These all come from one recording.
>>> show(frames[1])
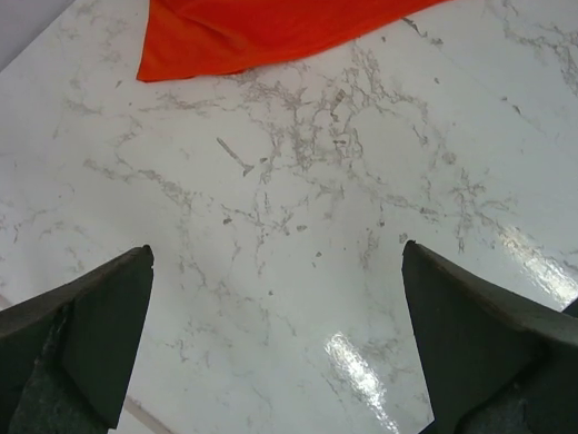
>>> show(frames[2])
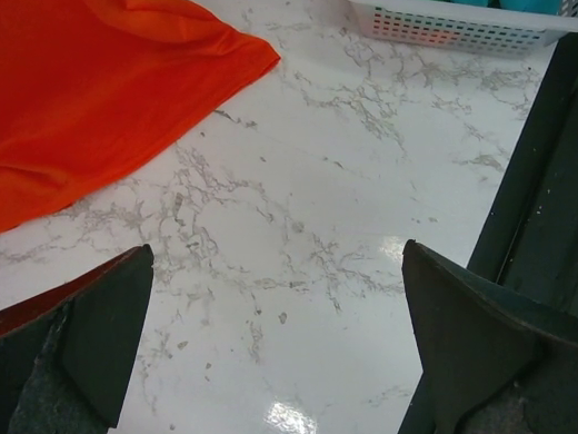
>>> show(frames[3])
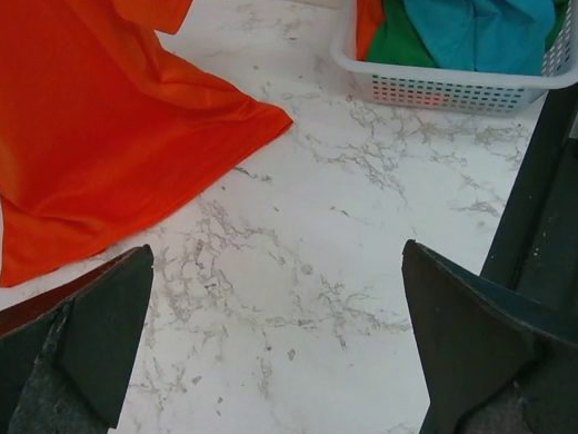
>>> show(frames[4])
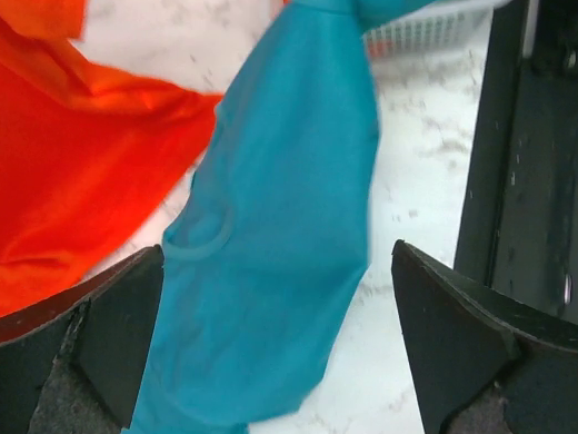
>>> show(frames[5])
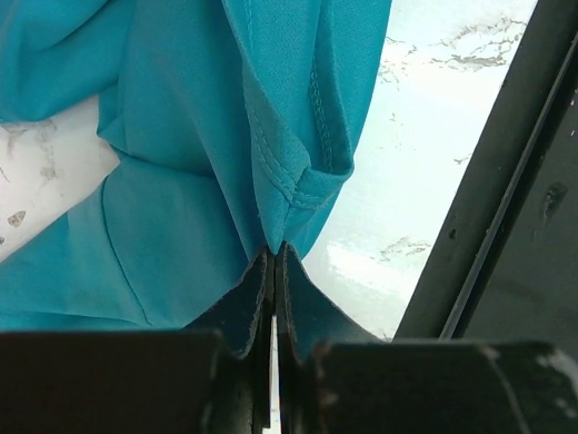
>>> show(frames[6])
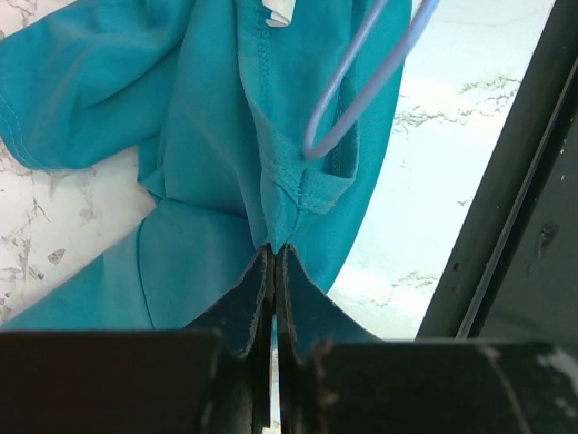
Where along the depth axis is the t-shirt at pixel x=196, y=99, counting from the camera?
~0.18 m
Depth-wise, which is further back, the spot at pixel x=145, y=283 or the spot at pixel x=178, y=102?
The spot at pixel x=145, y=283
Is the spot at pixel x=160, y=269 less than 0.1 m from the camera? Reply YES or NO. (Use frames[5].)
NO
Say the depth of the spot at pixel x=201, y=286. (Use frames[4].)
~0.43 m
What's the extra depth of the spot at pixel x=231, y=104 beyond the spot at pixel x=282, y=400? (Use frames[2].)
~0.09 m
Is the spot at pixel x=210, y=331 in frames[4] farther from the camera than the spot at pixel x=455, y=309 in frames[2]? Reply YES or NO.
YES
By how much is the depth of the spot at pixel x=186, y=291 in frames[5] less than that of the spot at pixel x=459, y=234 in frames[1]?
0.23 m
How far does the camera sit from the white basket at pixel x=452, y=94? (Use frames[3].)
~0.50 m
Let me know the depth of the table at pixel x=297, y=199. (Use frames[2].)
~0.47 m
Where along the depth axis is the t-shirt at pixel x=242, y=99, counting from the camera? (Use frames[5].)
~0.15 m
